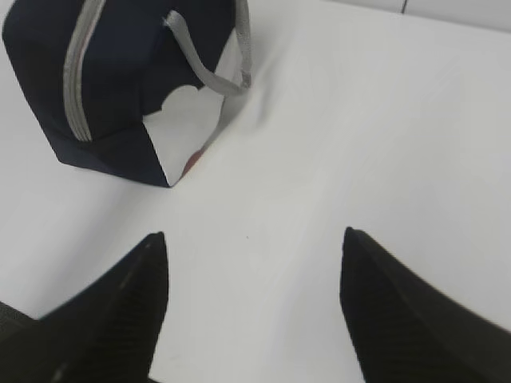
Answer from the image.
Wrist camera up/down from the gripper's centerline toward the grey strap handle near (x=192, y=59)	up
the grey strap handle near (x=192, y=59) lateral displacement relative to the gripper (centimeters; positive means left)	+5
gripper advance to level with the grey strap handle near (x=192, y=59) (centimeters)	25
